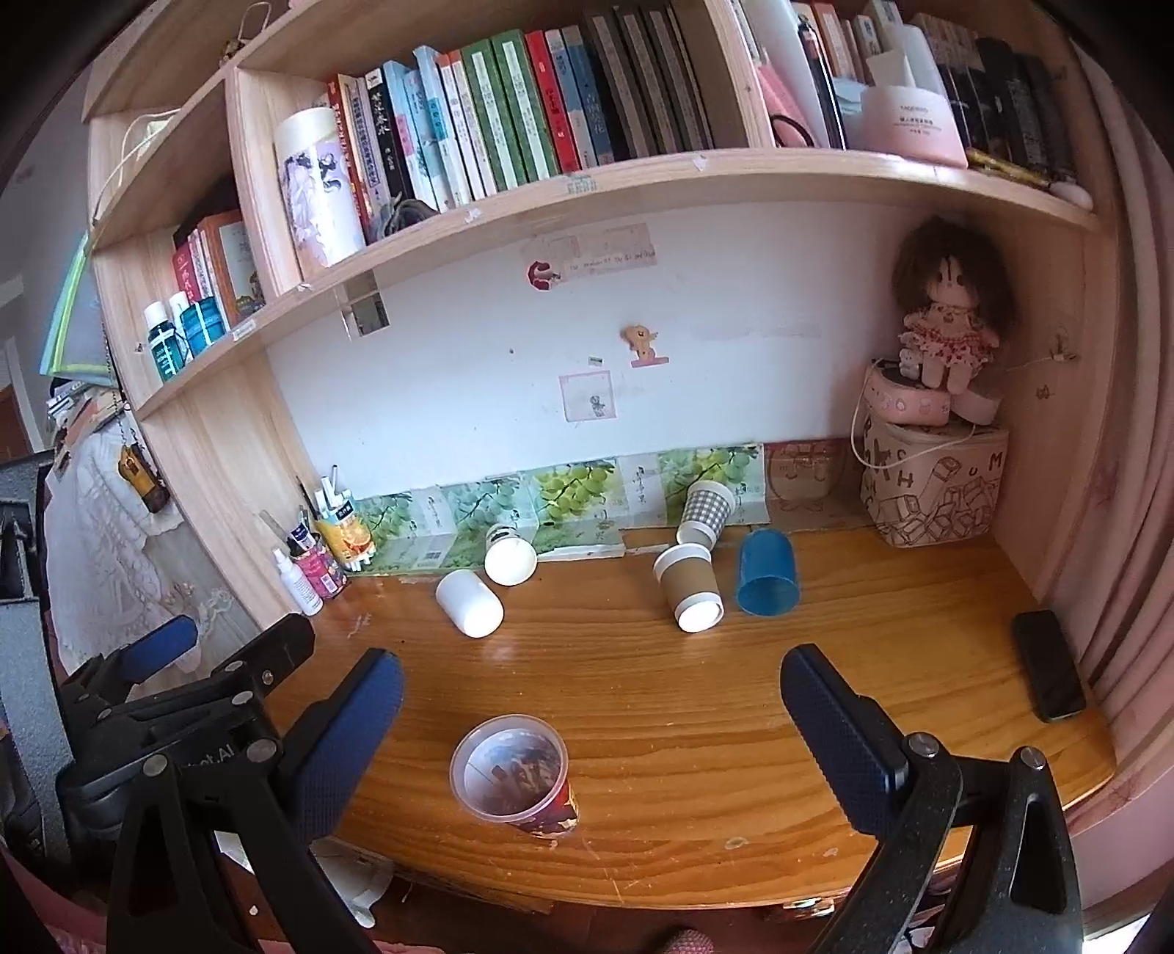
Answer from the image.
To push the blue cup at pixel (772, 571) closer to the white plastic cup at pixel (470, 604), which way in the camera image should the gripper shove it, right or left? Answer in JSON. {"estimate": "left"}
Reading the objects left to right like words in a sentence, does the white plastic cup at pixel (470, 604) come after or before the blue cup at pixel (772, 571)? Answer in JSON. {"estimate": "before"}
